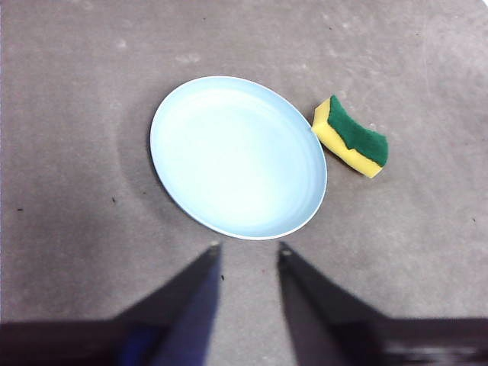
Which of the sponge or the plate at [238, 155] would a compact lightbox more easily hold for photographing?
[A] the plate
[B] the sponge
B
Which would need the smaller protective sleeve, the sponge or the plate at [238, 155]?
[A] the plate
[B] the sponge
B
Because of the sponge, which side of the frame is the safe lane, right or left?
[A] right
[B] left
B
